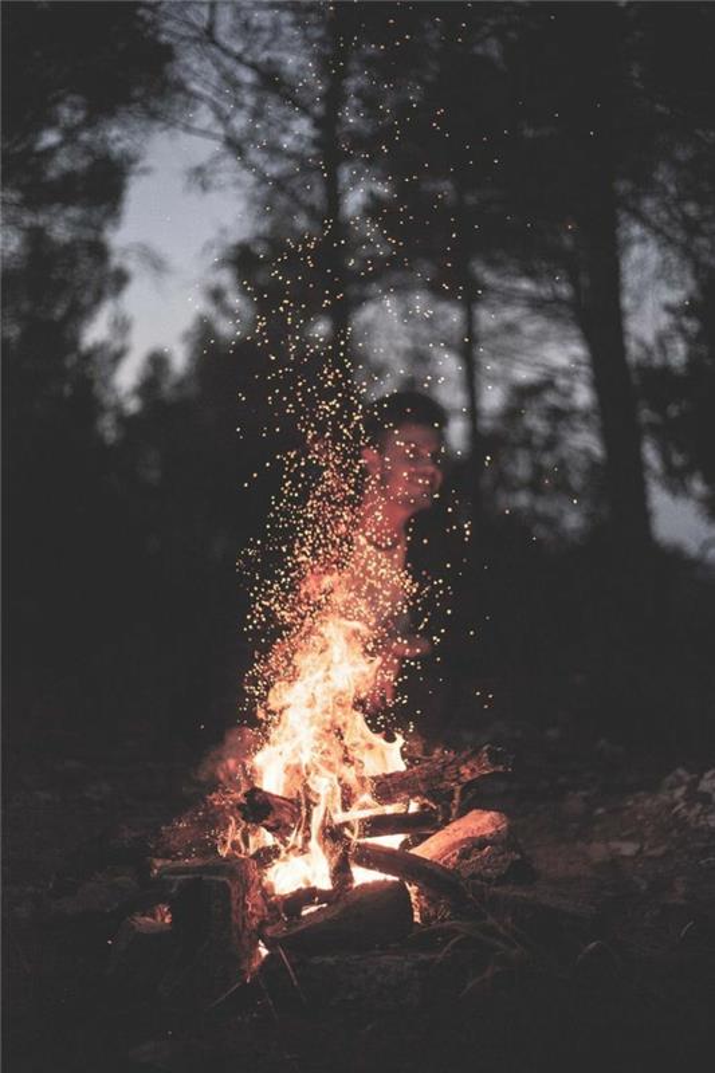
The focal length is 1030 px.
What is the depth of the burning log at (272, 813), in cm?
411.3
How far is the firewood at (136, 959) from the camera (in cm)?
364.8
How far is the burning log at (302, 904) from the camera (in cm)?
389.6
